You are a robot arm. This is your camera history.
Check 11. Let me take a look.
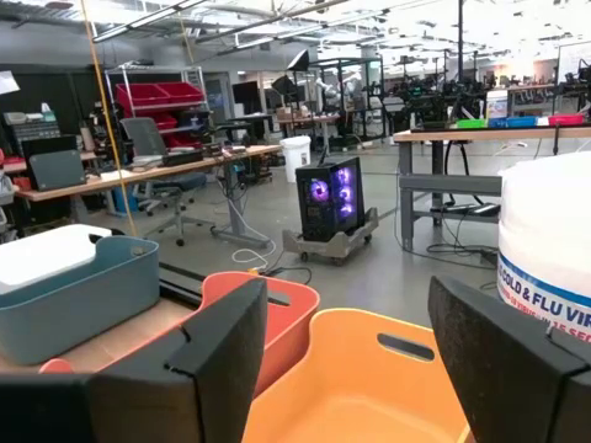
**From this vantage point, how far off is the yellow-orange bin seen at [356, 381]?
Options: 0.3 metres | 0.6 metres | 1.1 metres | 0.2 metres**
0.3 metres

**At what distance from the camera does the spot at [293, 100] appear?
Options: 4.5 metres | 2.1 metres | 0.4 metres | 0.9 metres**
4.5 metres

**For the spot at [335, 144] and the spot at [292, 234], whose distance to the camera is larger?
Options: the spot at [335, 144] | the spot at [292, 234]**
the spot at [335, 144]

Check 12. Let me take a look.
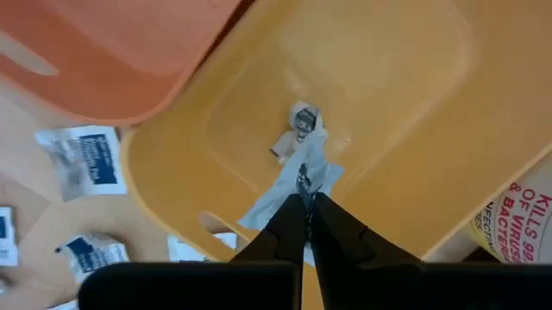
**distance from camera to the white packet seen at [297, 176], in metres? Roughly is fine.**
0.1 metres

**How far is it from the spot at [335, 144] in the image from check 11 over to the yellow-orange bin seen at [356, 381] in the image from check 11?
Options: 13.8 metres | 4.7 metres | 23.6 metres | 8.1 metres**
4.7 metres

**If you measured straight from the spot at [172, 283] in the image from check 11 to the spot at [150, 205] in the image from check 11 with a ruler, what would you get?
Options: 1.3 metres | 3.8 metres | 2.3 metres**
3.8 metres

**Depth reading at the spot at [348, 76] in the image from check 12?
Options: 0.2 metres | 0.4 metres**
0.2 metres

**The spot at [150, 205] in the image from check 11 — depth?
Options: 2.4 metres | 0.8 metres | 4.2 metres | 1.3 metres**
4.2 metres

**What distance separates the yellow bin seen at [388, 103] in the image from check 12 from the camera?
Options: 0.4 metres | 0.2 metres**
0.2 metres

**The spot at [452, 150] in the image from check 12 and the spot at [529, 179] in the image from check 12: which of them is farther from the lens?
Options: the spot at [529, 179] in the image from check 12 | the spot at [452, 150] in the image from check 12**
the spot at [452, 150] in the image from check 12

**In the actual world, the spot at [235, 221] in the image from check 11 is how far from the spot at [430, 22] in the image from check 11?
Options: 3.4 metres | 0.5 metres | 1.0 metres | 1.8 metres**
3.4 metres

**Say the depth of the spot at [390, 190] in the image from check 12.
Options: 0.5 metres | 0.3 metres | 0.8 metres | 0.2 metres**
0.2 metres

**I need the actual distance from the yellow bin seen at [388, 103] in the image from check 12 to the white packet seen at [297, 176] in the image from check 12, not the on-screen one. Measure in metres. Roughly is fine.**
0.1 metres

